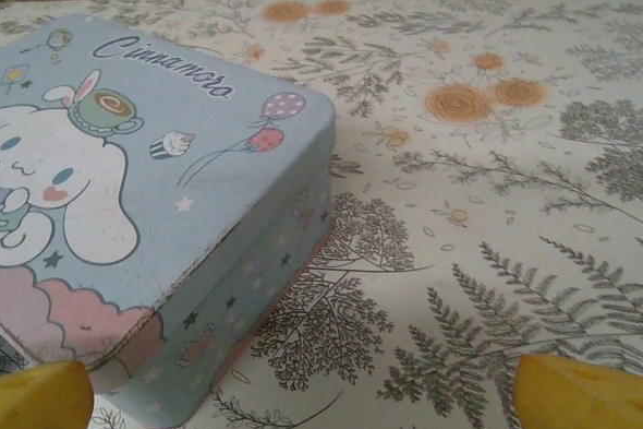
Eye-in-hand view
> displacement to the tin located at <109, 174>, fingertip origin, gripper axes
6.6 cm left; 2.3 cm up; 7.0 cm forward
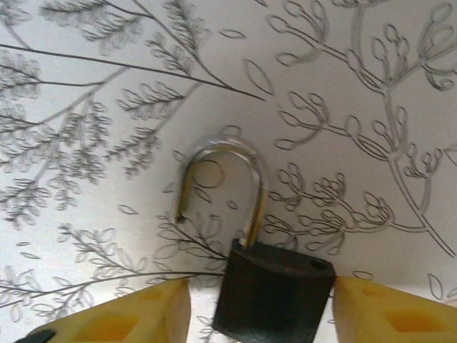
> displacement to the thin silvery shackle located at <228, 187>, fingertip origin, gripper axes
1.0 cm left; 2.9 cm up; 1.4 cm forward
